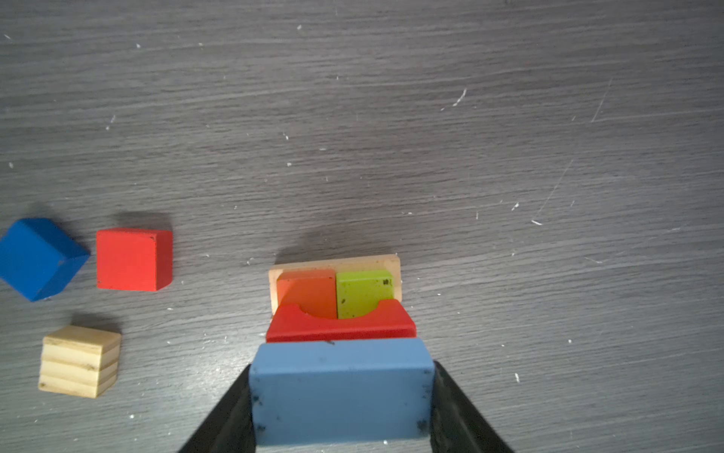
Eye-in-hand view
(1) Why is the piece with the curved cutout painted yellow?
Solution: It isn't yellow; it's red.
(2) Depth estimate for the spot at pixel column 402, row 158, please. Measure in centimetres. Digits only.
Solution: 15.2
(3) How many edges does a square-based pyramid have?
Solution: Eight edges
(4) Distance from camera to the spot at pixel column 186, row 224: does it exceed 20cm?
Solution: no
(5) For this image, determine the depth of the light blue block seen at column 341, row 377. Measure in centimetres. Digits only.
Solution: 7.1
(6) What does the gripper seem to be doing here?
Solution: Stacking or building with toy blocks
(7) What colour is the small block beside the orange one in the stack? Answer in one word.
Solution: Green
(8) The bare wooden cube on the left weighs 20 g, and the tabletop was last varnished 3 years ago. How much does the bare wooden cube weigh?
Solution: 20 g
